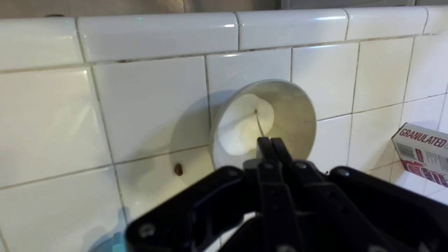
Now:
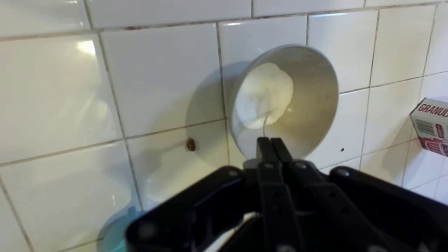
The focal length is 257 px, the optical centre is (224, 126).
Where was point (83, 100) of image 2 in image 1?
[74, 128]
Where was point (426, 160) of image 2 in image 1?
[409, 182]
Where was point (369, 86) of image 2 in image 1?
[351, 112]
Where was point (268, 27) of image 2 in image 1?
[254, 59]
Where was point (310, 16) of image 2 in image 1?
[294, 49]
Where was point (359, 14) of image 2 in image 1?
[341, 47]
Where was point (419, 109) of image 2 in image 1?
[400, 133]
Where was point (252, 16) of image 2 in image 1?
[239, 49]
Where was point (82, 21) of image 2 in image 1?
[75, 55]
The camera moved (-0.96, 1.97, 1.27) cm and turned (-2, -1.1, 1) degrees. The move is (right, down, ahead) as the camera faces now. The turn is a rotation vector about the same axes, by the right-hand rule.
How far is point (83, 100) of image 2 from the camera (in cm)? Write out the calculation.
In image 1: (74, 128)
Lens distortion: small
Corrected for the turn = (74, 128) rotated by (2, 1.1, -1) degrees = (80, 122)
Disparity in y = 122 - 100 = 22 px
Pixels from centre = 122 - 126 = -4 px
Depth = (focal length * move down - pixels from centre * move ahead) / disparity = (257 * 1.97 - (-4) * 1.27) / 22 = (506.29 - (-5.08)) / 22 = 511.37 / 22 = 23.2 cm
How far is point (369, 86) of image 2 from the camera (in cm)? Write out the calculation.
In image 1: (351, 112)
Lens distortion: small
Corrected for the turn = (351, 112) rotated by (2, 1.1, -1) degrees = (357, 101)
Disparity in y = 101 - 86 = 15 px
Pixels from centre = 101 - 126 = -25 px
Depth = (focal length * move down - pixels from centre * move ahead) / disparity = (257 * 1.97 - (-25) * 1.27) / 15 = (506.29 - (-31.75)) / 15 = 538.04 / 15 = 35.9 cm
